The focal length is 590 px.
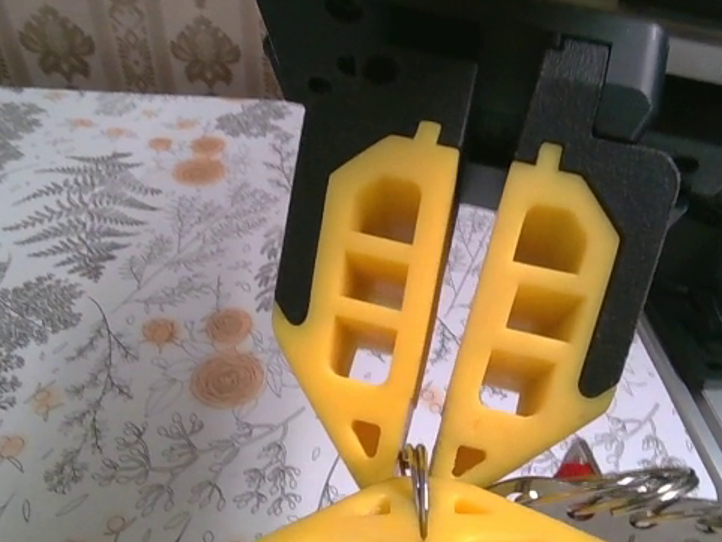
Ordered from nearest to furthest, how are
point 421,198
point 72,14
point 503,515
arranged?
point 503,515 → point 421,198 → point 72,14

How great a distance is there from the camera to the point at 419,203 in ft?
0.325

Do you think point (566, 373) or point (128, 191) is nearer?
point (566, 373)

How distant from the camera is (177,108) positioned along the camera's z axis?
566 mm

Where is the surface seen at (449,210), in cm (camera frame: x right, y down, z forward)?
(1.5, -1.0, 9.5)

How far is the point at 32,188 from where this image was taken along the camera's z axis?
17.95 inches

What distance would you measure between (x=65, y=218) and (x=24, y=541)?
0.239 meters

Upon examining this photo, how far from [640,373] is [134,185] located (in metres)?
0.387

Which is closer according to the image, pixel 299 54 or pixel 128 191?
pixel 299 54

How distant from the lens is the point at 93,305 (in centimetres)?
36.7

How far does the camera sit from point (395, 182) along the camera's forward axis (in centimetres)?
9.7

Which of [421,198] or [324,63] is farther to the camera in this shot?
[324,63]

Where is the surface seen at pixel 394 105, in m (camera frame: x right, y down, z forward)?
(0.006, -0.027, 0.098)

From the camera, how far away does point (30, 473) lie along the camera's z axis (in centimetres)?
28.2

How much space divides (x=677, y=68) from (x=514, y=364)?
6.3 centimetres

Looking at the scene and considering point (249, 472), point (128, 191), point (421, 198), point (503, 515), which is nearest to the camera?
point (503, 515)

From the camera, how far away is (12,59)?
61.9 cm

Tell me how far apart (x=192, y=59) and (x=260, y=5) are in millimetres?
560

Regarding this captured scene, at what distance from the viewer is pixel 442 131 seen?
0.096 metres

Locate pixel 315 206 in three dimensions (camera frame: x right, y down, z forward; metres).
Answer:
(-0.007, -0.011, 0.098)

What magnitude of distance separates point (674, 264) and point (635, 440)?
13.3 cm

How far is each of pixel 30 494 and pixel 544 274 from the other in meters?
0.275

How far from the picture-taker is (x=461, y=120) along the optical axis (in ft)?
0.315
